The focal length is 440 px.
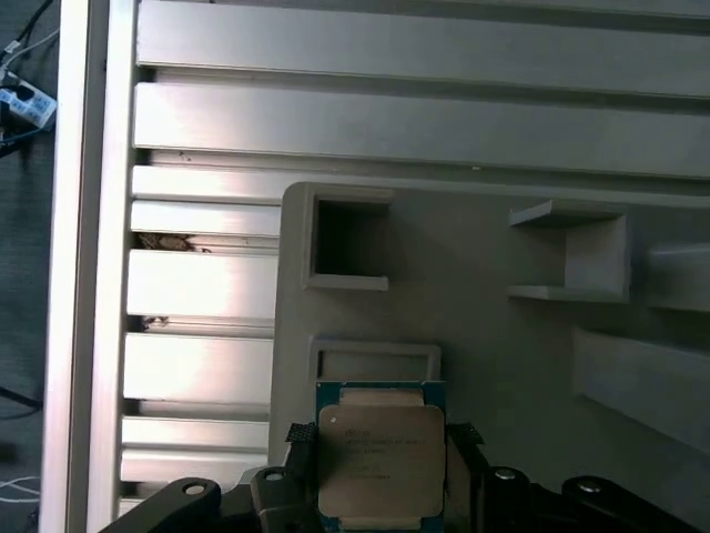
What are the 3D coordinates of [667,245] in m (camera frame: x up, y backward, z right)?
(0.012, -0.205, 0.147)

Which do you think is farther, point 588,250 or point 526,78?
point 526,78

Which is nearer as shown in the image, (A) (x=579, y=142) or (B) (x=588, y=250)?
(B) (x=588, y=250)

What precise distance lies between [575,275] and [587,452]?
86mm

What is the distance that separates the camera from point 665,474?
208 mm

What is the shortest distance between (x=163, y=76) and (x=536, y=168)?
0.607 ft

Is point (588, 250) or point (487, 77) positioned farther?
point (487, 77)

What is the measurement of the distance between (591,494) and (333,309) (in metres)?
0.125

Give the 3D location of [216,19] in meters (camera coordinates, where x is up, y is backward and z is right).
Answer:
(0.120, -0.206, -0.066)

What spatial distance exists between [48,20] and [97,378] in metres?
1.173

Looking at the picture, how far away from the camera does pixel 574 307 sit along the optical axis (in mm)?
206

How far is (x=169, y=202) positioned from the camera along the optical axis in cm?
20.8

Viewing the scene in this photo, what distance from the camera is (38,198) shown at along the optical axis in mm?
1006

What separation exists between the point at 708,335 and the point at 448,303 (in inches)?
5.03

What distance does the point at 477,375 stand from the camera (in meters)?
0.204

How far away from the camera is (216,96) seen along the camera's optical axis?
207mm

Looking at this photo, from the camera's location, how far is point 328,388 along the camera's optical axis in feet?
0.474

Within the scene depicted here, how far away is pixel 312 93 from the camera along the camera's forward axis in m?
0.208

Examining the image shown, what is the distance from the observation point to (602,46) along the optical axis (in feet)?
0.694

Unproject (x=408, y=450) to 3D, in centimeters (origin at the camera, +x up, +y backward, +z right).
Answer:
(-5.8, -14.1, 1.7)

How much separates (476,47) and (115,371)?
23.2 centimetres
